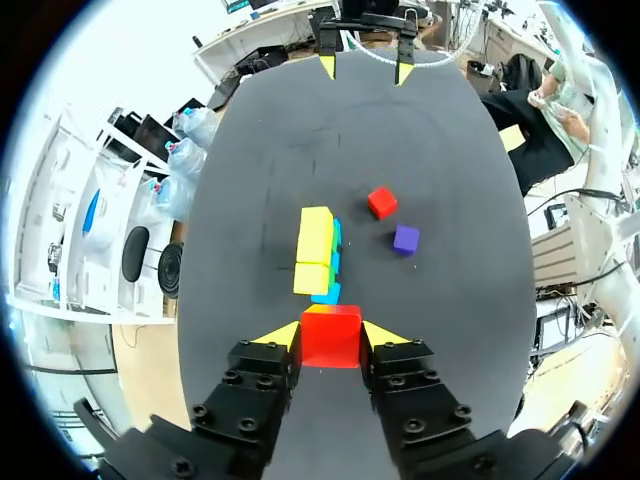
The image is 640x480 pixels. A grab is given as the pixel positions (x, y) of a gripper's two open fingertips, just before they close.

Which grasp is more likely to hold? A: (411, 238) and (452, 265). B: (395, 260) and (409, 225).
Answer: B

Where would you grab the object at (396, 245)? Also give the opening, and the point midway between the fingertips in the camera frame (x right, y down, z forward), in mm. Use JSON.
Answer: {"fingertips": [[386, 239], [422, 246]], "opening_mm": 52, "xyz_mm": [105, -2, 282]}

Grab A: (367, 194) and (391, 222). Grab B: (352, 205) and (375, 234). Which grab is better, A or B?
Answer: A

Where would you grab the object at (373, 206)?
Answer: [[367, 216], [395, 196]]

